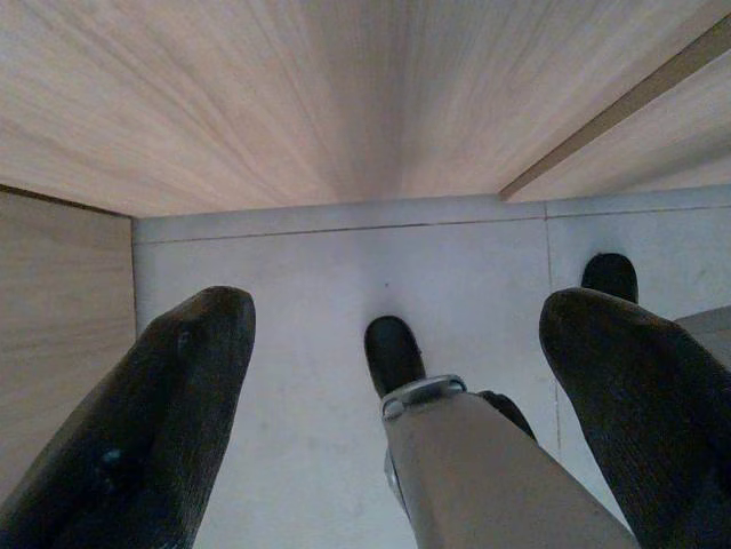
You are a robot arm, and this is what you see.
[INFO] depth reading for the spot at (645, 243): 62.2 centimeters
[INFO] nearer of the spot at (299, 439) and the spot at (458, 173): The spot at (458, 173)
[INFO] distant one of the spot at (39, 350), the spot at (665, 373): The spot at (39, 350)
